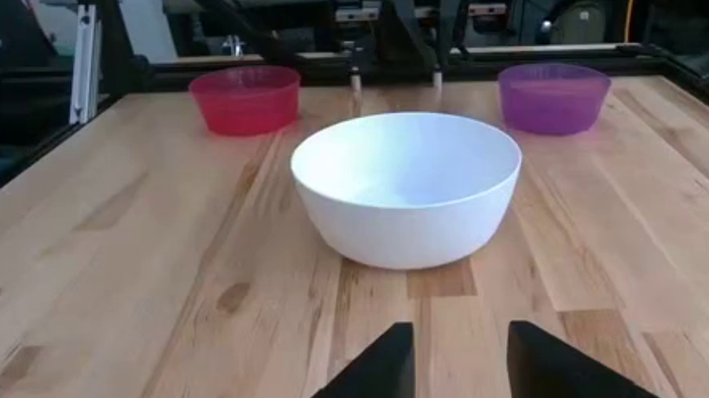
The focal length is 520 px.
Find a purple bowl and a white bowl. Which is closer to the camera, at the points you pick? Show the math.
Purple bowl: pixel (553, 93), depth: about 51.9 cm
White bowl: pixel (407, 174), depth: about 43.0 cm
Depths: 43.0 < 51.9
Answer: white bowl
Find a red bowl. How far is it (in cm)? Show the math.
Position in the image: (247, 97)
Opposite edges: (195, 100), (297, 100)
Apparent span = 297 - 195 = 102 px
Actual span: about 10.5 cm
Distance = focal length * actual span / apparent span = 520 * 10.5 / 102 = 53.5 cm
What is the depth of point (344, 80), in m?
0.718
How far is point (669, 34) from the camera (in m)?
3.389
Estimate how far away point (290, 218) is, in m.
0.411
